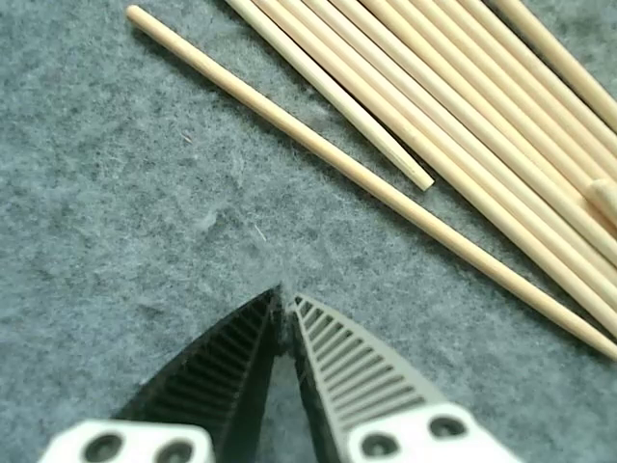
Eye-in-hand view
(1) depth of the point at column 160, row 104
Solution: ~5.6 inches.
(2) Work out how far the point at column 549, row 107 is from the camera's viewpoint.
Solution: ~5.4 inches.
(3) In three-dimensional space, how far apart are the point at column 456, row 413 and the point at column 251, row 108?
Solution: ~4.2 inches.
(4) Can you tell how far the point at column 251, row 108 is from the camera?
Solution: ~5.5 inches.
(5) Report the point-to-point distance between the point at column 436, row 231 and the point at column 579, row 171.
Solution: ~1.9 inches.
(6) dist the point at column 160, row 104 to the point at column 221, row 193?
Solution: ~1.4 inches.
